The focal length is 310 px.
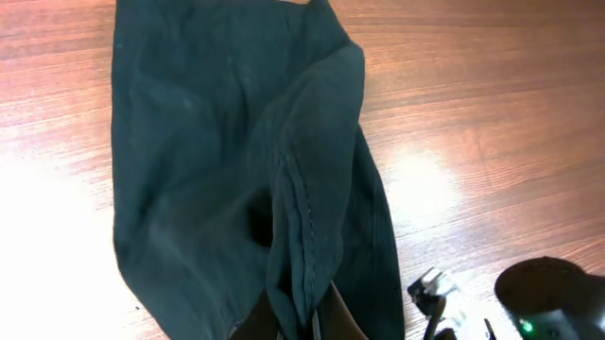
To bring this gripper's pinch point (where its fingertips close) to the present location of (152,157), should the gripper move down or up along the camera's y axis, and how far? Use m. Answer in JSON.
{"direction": "up", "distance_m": 0.048}

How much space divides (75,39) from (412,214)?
45.3 centimetres

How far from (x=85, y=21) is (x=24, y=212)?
21.8 centimetres

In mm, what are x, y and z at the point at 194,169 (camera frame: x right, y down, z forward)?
(-116, -2, 326)

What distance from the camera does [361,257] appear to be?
0.357 metres

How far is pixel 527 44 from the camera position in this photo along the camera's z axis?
52.2cm

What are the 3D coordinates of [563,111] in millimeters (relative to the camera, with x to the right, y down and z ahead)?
(439, -100, 512)

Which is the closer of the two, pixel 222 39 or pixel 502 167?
pixel 222 39

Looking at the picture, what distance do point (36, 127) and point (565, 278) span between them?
480 mm

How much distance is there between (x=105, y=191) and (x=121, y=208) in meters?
0.031

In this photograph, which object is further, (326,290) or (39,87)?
(39,87)

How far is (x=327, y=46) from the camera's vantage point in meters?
0.396

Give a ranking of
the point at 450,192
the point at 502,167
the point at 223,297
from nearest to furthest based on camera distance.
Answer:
the point at 223,297 < the point at 450,192 < the point at 502,167

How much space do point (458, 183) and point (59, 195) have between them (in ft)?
1.580

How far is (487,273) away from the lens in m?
0.413

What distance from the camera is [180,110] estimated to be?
1.081 ft

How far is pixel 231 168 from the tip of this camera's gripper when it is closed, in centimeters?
25.3

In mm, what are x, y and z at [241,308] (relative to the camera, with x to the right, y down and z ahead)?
(-55, 121, 269)

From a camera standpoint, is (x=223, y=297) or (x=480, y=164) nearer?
(x=223, y=297)

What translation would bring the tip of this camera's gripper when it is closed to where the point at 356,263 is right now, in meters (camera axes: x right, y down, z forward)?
(0.062, 0.072, 0.258)

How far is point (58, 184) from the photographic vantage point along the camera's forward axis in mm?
309

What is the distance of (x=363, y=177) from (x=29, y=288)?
0.360m

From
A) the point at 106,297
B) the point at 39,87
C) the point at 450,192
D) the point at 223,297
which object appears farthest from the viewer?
the point at 450,192

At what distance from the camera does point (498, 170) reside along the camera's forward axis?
0.452 metres

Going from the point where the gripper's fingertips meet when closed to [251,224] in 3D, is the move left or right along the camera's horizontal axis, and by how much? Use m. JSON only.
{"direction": "left", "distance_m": 0.048}

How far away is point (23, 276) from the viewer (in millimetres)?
287

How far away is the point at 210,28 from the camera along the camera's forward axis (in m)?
0.360
